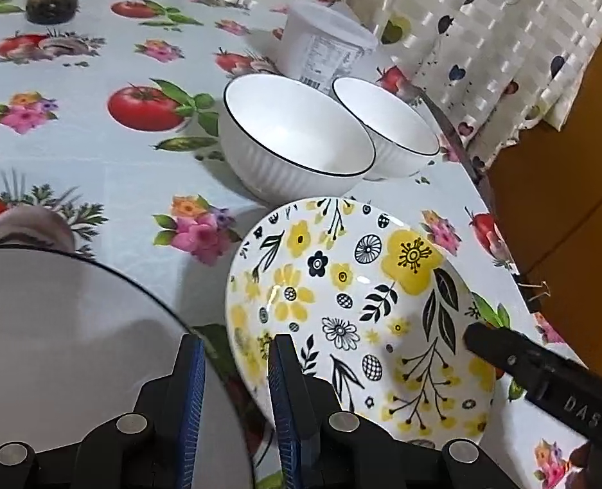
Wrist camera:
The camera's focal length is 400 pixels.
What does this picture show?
A black gripper reaches over a table with a patterned cloth, where there are two white bowls, a flower-patterned plate, a plastic tub and part of a large round white item with a dark rim.

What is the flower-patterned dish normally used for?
Serving or eating food

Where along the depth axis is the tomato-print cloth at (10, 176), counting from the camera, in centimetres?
20.7 cm.

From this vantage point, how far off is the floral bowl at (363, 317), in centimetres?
25.8 cm.

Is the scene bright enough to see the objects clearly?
Yes, it is well lit

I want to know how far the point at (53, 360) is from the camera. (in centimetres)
13.8 cm.

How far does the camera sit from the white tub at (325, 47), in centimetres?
40.4 cm.

